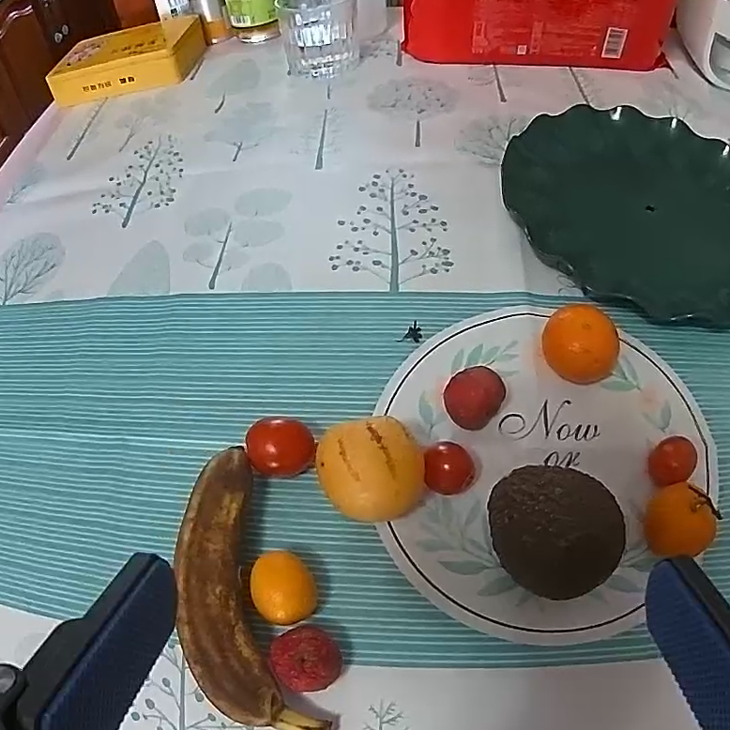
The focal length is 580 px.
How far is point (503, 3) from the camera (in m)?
0.451
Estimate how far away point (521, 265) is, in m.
0.380
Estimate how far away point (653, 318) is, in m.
0.356
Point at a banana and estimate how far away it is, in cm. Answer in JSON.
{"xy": [228, 666], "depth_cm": 23.2}
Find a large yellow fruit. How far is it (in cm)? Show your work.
Position in the image: (369, 463)
Edge pixels: (318, 478), (423, 461)
Span in the image = √((423 - 318)² + (478 - 461)²) = 106 px
Physical span ≈ 5.0 cm
Distance from the camera = focal length · physical span / span in the image = 580 · 5.0 / 106 = 27.4 cm
